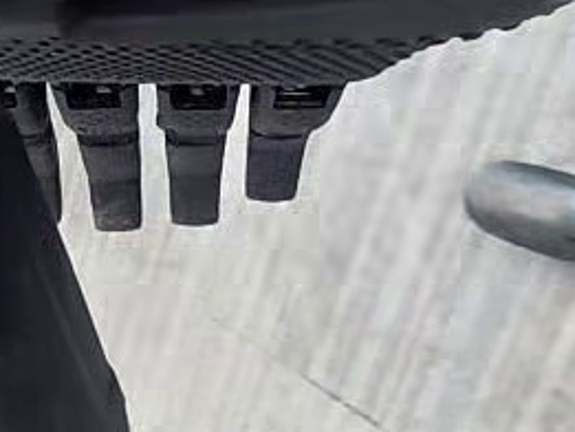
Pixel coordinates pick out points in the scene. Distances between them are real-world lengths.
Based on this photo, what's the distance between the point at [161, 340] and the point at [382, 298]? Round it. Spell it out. thirty-three centimetres
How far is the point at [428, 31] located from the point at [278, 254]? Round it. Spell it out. sixty-nine centimetres
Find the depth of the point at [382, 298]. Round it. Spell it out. seventy-one centimetres
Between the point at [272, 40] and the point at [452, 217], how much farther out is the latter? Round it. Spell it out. fifty-eight centimetres
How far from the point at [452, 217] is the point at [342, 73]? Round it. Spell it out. fifty-eight centimetres
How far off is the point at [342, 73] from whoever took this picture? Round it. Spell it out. ten centimetres
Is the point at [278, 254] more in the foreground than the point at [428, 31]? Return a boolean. false
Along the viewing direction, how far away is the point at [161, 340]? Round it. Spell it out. eighty-nine centimetres
